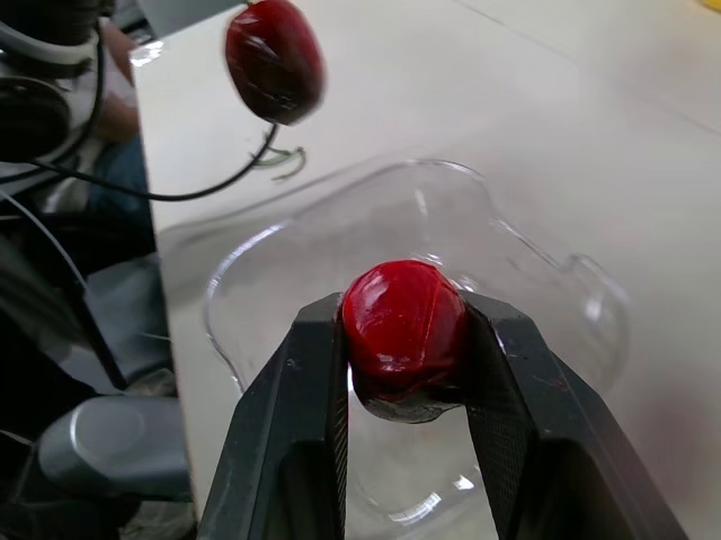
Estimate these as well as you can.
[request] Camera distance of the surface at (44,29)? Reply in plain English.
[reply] The surface at (44,29) appears at a camera distance of 246 millimeters.
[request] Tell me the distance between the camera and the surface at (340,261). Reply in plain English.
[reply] Seen from the camera, the surface at (340,261) lies at a depth of 296 millimeters.
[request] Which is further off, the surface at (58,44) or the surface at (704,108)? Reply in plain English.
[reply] Of the surface at (58,44) and the surface at (704,108), the more distant from the viewpoint is the surface at (704,108).
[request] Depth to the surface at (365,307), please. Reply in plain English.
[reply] The surface at (365,307) is at a depth of 79 millimeters.
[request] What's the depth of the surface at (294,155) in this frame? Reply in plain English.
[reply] The surface at (294,155) lies at roughly 385 millimeters from the camera.
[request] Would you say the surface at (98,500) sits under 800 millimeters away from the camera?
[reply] Yes.
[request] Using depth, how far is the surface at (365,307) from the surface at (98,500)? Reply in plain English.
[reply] The 3D distance between the surface at (365,307) and the surface at (98,500) comes to 461 millimeters.
